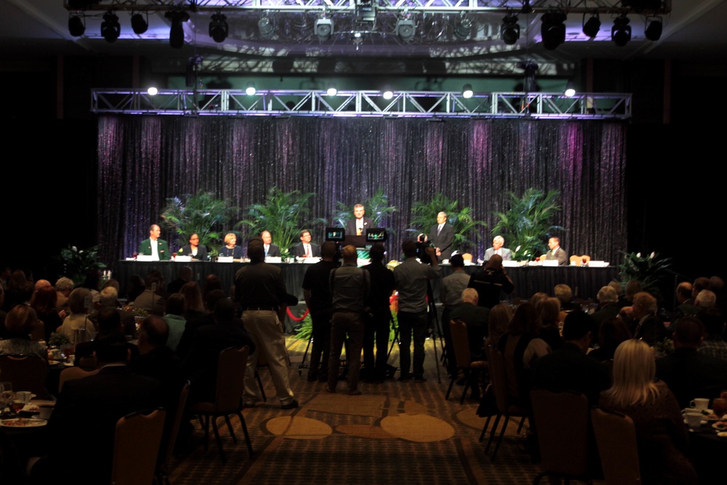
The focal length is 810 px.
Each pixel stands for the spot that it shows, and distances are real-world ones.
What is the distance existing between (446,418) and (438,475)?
1.78m

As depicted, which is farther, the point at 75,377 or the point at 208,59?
the point at 208,59

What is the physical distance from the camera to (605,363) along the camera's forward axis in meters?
4.98

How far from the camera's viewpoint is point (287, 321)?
41.4ft

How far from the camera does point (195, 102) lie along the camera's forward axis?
1511 cm

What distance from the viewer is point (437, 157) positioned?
1630 cm

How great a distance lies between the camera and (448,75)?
16938 mm

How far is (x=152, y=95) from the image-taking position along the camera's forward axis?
16.0 m

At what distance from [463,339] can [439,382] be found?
5.66 feet

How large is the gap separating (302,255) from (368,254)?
4.32 metres

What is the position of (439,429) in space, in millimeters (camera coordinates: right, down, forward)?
(644, 1584, 6898)

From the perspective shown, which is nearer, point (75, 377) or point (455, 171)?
point (75, 377)

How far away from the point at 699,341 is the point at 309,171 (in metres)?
12.4

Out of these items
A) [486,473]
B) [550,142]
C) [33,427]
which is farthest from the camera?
[550,142]

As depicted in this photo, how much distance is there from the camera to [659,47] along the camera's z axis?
1534 cm

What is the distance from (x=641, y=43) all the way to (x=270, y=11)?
22.6ft

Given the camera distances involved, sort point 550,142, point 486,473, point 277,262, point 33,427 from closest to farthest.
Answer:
point 33,427 → point 486,473 → point 277,262 → point 550,142

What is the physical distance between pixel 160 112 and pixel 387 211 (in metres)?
4.77

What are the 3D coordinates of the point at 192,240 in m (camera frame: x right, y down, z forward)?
(-2.93, -0.04, 13.91)

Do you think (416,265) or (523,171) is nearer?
(416,265)

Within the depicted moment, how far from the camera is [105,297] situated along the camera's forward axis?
7.53m

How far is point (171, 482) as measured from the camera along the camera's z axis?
5.25 m

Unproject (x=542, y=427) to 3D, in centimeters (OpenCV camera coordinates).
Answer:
(95, 98, 431)
